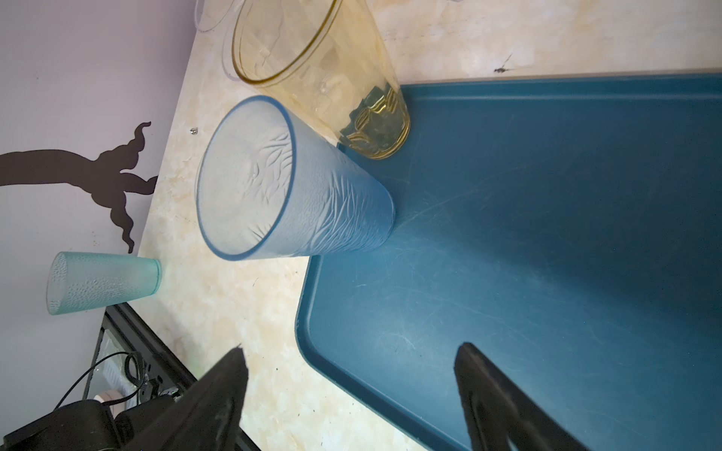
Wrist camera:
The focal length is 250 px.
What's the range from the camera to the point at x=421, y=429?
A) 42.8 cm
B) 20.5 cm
B) 20.5 cm
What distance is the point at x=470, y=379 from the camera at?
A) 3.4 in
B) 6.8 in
A) 3.4 in
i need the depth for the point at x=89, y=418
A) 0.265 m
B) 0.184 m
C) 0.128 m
A) 0.265 m
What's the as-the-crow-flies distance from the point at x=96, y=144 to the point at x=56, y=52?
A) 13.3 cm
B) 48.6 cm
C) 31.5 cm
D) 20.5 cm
A) 13.3 cm
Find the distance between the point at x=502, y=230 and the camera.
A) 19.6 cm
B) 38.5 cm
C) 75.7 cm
A) 19.6 cm
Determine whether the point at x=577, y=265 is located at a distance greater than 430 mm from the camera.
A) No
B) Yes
A) No
